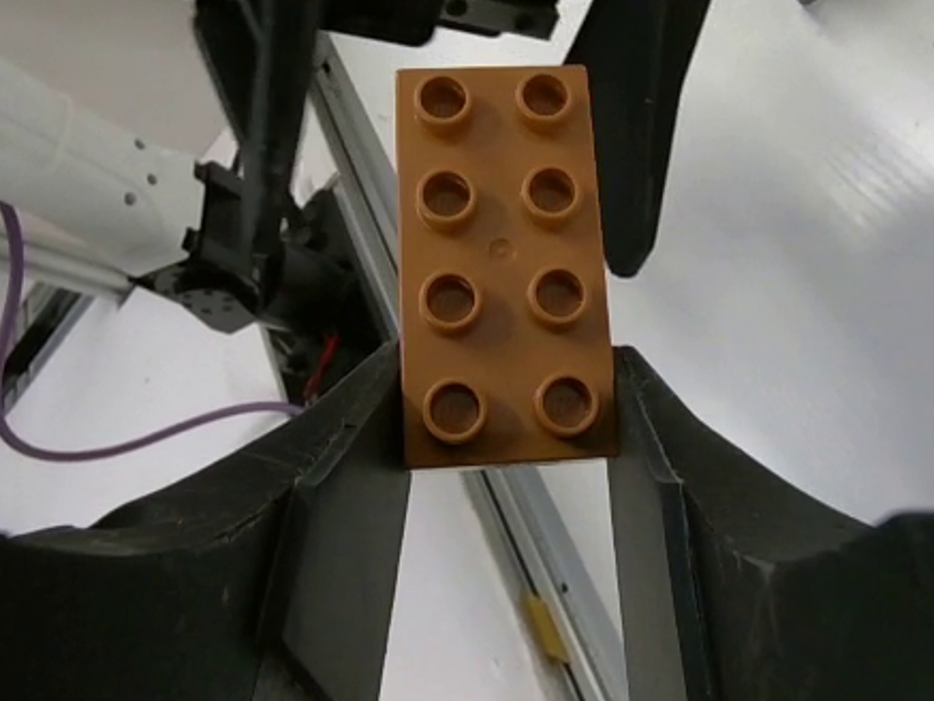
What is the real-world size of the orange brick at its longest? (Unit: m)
0.062 m

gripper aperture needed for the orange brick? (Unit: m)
0.031 m

